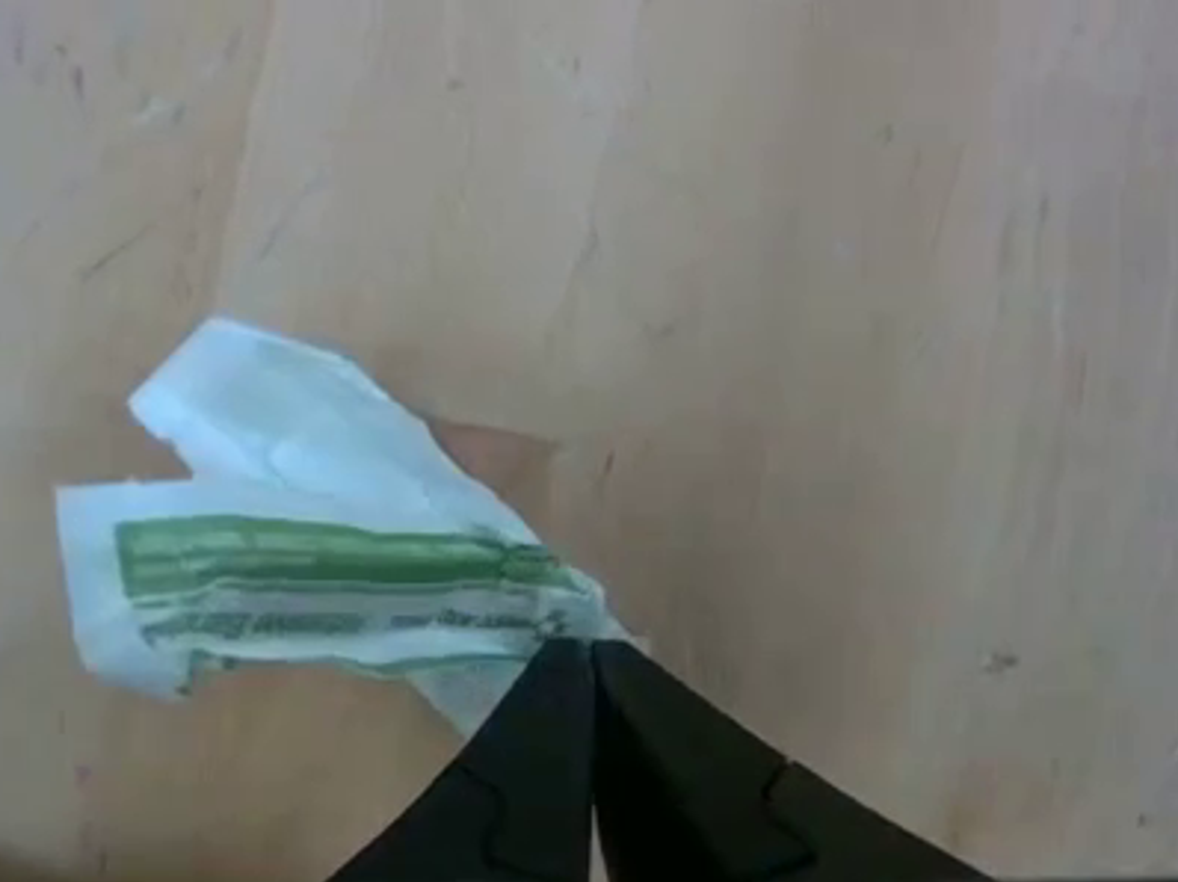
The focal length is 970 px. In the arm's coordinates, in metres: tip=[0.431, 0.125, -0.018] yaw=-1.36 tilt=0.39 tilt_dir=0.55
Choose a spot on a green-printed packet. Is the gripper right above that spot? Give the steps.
Green-printed packet: at (552, 605)
Where the gripper would land: (611, 692)
Error right in the image ~ -0.007 m
Error up in the image ~ 0.010 m
Image right, in the arm's axes = (cos(yaw), sin(yaw)) = (cos(-1.36), sin(-1.36)) = (0.209, -0.978)
Image up, in the arm's axes = (-sin(yaw), cos(yaw)) = (0.978, 0.209)
Move = error right * image right + error up * image up = -0.007 * (0.209, -0.978) + 0.010 * (0.978, 0.209) = (0.008, 0.009) m
New position = tip + move = (0.431, 0.125) + (0.008, 0.009) = (0.439, 0.134) m
Length of the move = sqrt(0.008**2 + 0.009**2) = 0.012 m
Lined up (within 0.02 m)? 0.012 < 0.02, so yes
